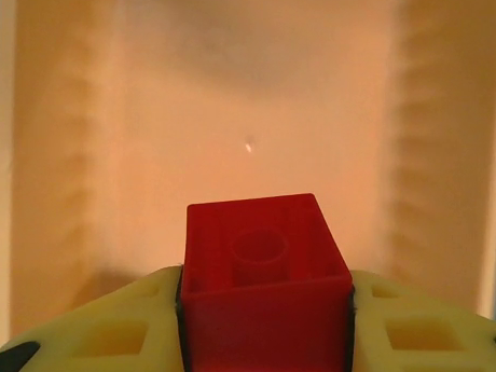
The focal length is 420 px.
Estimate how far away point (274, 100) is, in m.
0.193
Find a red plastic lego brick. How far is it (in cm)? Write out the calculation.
Location: (267, 289)
Edge pixels: (180, 296), (349, 296)
Apparent size = 349 − 180 = 169 px
True size ≈ 2.9 cm
Distance = focal length × true size / apparent size = 420 × 2.9 / 169 = 7.2 cm
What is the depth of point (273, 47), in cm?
19.1
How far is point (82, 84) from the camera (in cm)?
17.0
